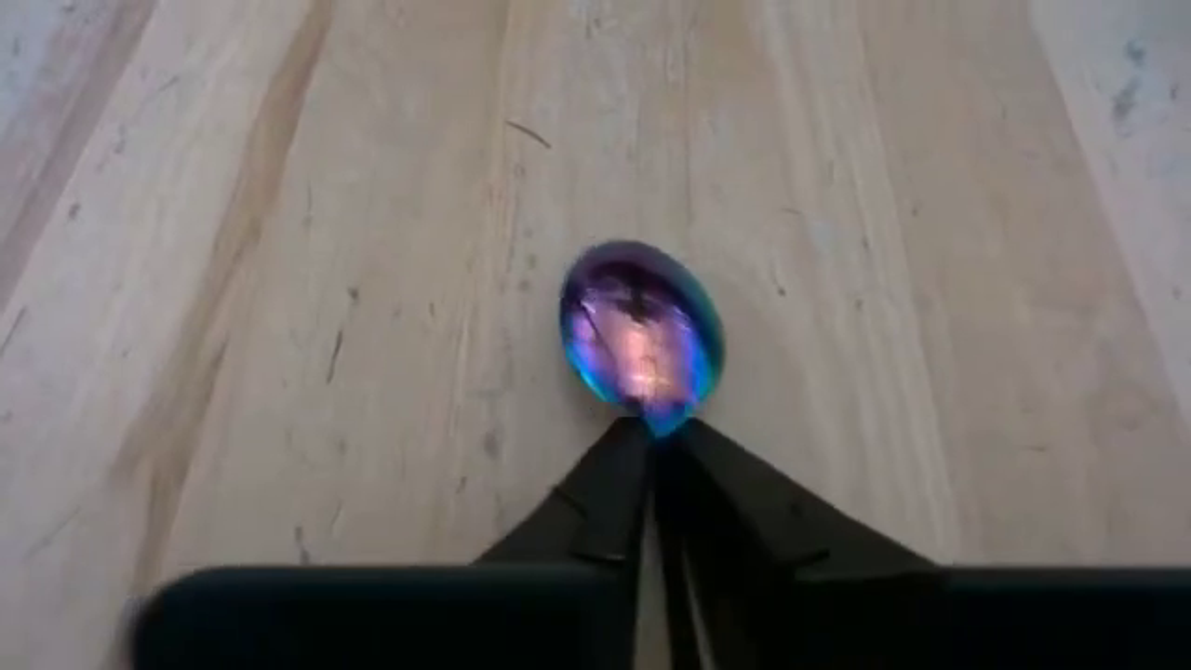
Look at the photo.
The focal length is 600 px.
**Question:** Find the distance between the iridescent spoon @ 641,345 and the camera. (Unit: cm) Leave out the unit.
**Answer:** 9.4

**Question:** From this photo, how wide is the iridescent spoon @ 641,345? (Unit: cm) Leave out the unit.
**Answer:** 2.9

